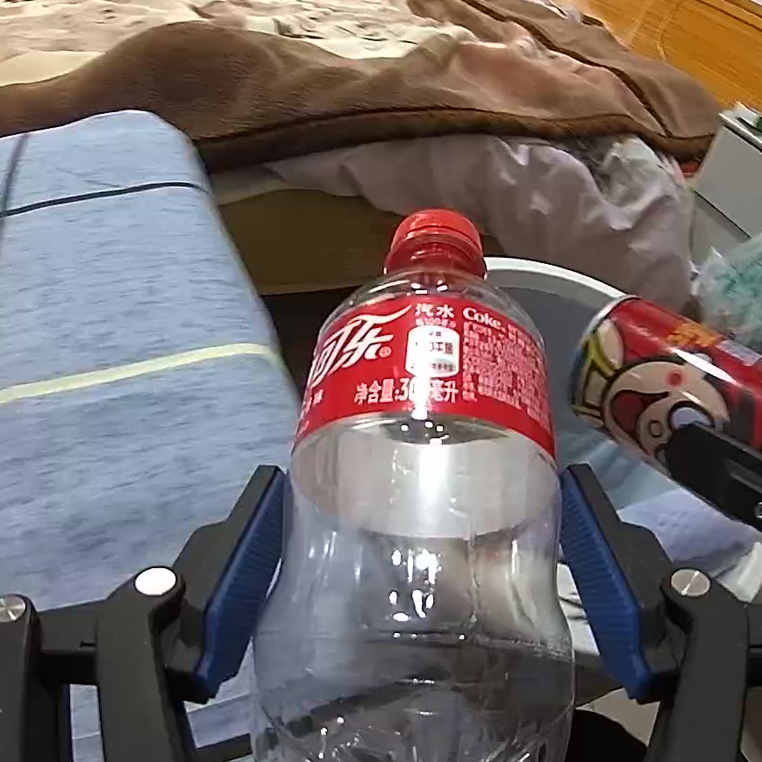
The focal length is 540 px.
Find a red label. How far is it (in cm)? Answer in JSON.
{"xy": [395, 354], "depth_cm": 10.6}
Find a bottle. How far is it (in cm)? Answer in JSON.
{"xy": [410, 647], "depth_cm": 7.4}
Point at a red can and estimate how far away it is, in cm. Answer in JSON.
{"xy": [649, 374], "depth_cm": 16.4}
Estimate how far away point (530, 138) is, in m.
0.701
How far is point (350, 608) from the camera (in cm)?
7.7
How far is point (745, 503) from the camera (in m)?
0.118
